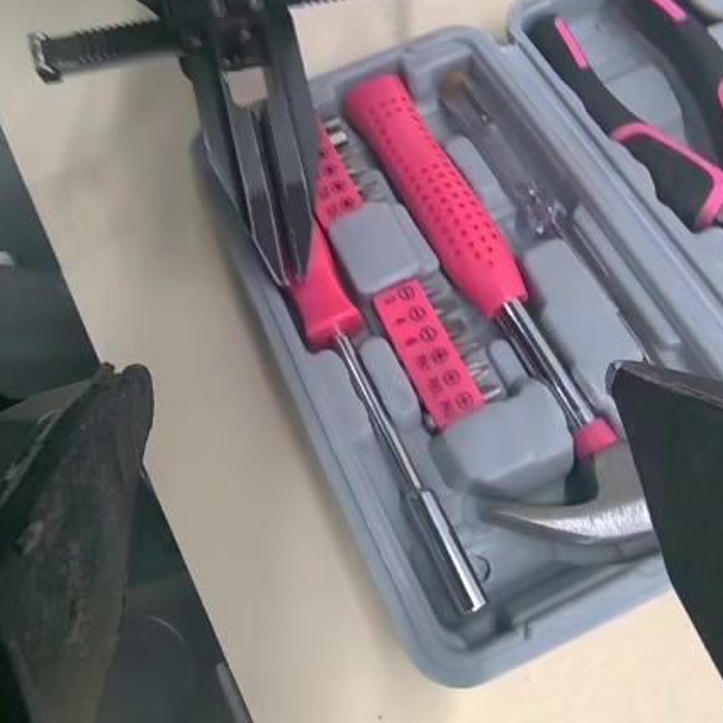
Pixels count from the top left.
Operator: Mirror the photo across its vertical centre line. From the dimpled pink handle at (448,212), which way is the pink-handled screwdriver at (331,316) now, left or right?
Robot: right
Operator: A guess about which side of the pink-handled screwdriver at (331,316) the dimpled pink handle at (448,212) is on turned out incorrect. Which side was guessed, right or left?
Robot: left
